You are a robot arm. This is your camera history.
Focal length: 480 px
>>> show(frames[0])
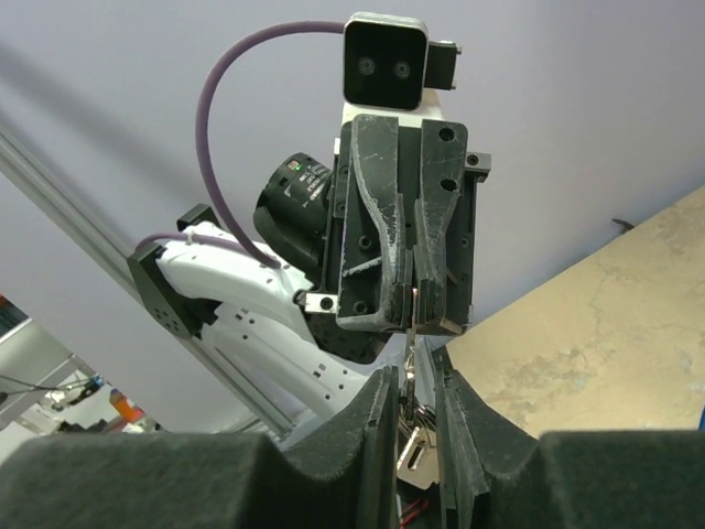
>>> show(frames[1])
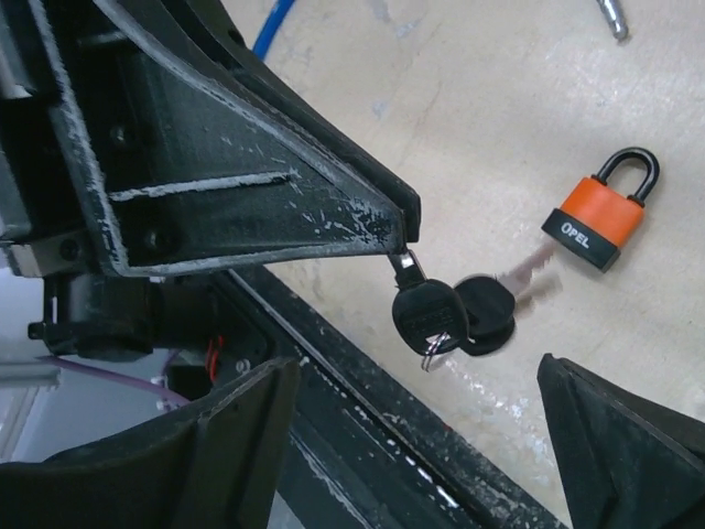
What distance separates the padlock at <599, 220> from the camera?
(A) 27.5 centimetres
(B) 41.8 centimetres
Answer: (A) 27.5 centimetres
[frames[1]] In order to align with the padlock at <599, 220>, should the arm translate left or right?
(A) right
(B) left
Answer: (A) right
